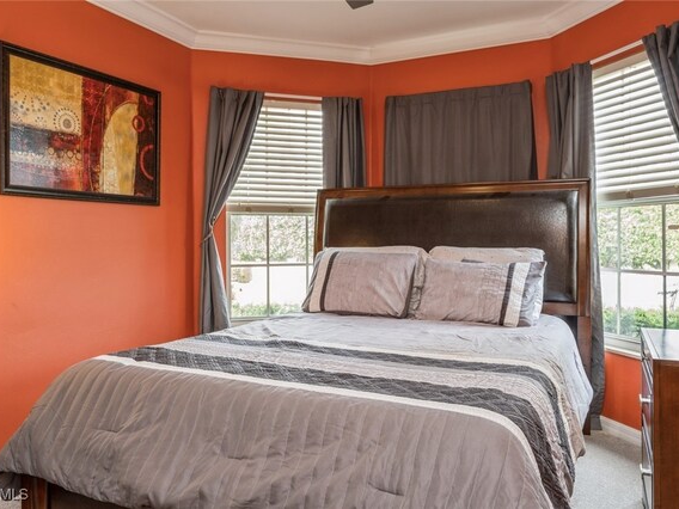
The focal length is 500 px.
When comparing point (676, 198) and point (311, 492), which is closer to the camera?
point (311, 492)

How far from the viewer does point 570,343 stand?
8.65 ft

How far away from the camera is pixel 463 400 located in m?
1.39

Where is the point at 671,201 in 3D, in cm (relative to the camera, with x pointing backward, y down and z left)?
(-287, -30, -186)

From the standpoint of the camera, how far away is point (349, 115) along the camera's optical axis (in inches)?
157

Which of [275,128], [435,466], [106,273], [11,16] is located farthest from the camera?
[275,128]

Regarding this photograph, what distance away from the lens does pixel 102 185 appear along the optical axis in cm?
312

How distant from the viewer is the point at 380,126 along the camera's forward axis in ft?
13.6

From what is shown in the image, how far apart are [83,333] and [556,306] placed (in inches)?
114

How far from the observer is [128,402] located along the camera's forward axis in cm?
166

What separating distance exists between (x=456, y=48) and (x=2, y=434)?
152 inches

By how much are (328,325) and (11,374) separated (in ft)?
5.54

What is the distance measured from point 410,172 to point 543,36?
1.32m

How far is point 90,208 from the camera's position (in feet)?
9.99

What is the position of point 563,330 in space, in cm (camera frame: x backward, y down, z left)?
(-275, 41, -121)

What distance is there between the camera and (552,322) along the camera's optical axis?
2874 millimetres

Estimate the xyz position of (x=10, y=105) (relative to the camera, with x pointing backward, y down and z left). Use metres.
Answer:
(-2.59, -0.77, 1.71)

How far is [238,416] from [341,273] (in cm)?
169

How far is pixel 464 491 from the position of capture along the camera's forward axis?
1185mm

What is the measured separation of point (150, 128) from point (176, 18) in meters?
0.79

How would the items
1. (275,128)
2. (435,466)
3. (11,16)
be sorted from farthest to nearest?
(275,128) > (11,16) > (435,466)

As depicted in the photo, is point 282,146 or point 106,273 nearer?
point 106,273

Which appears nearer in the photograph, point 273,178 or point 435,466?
point 435,466
